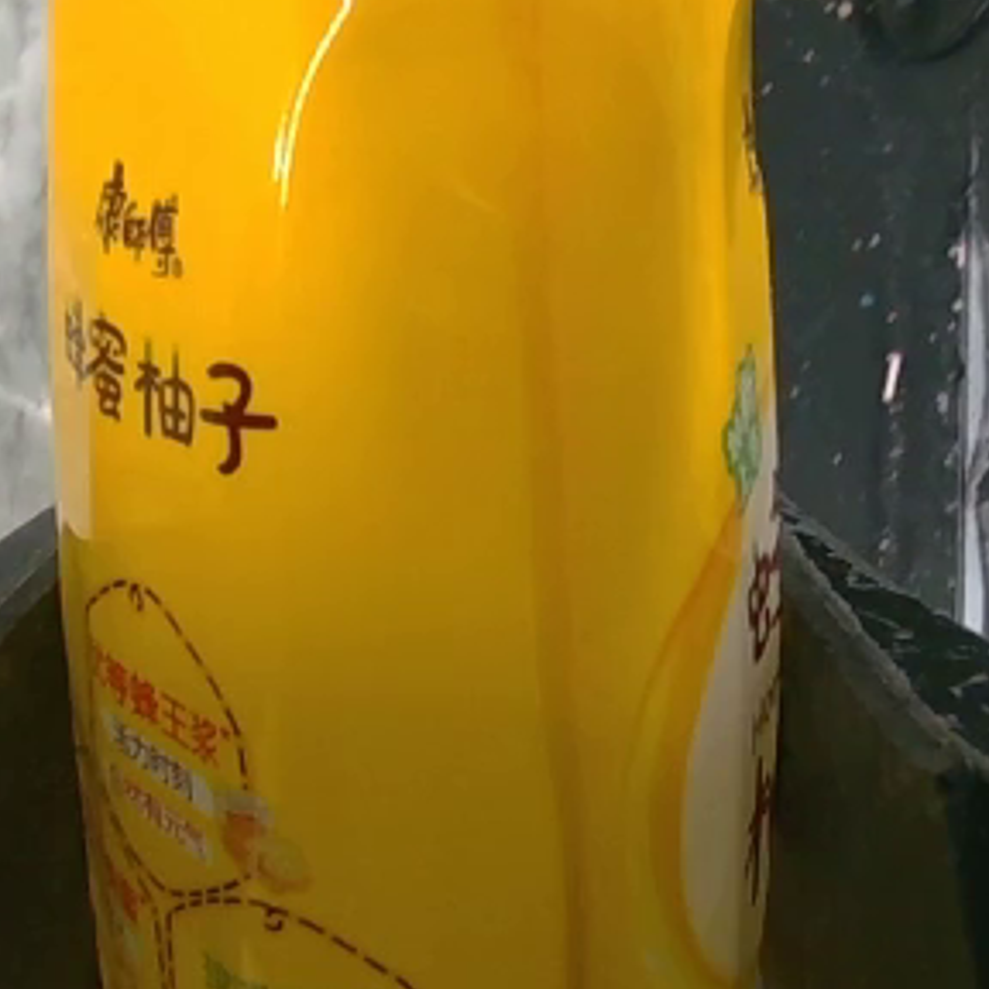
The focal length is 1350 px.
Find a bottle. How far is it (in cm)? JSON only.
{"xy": [413, 372], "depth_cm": 7.6}
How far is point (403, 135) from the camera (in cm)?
7.4
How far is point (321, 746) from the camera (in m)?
0.077
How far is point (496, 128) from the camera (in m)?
0.074
